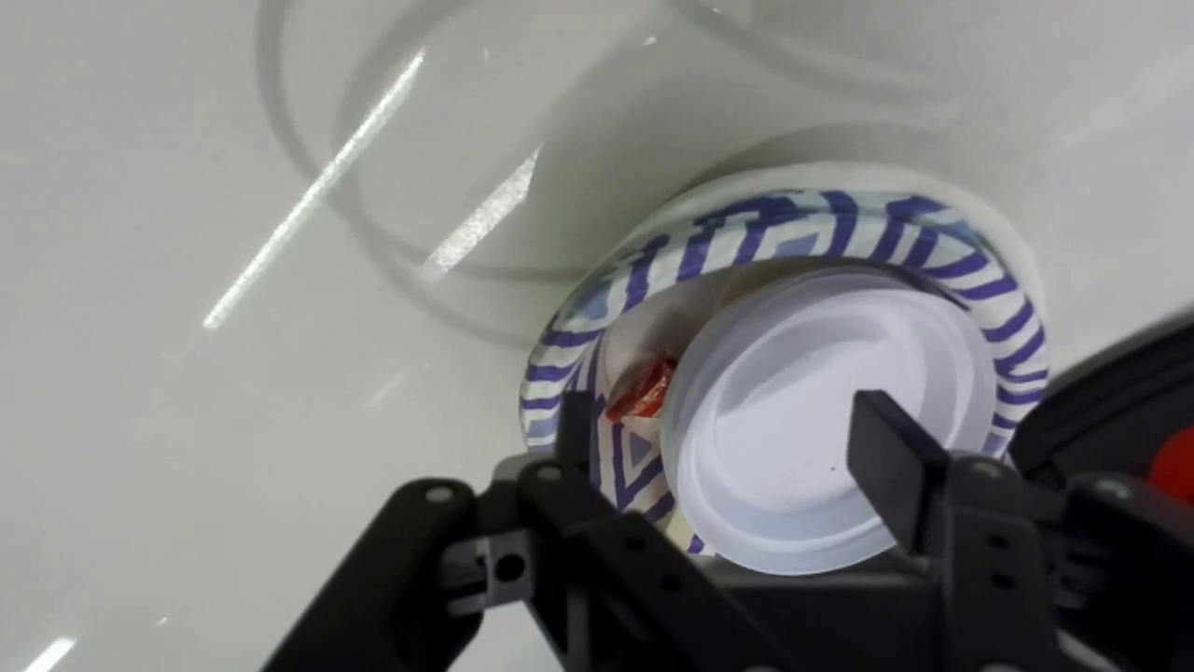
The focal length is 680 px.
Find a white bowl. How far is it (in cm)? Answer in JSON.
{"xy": [793, 412], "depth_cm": 20.2}
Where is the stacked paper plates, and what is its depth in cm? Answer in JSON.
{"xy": [773, 229], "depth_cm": 15.4}
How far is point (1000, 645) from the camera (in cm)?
7.3
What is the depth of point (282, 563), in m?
0.347
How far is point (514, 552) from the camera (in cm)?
11.6
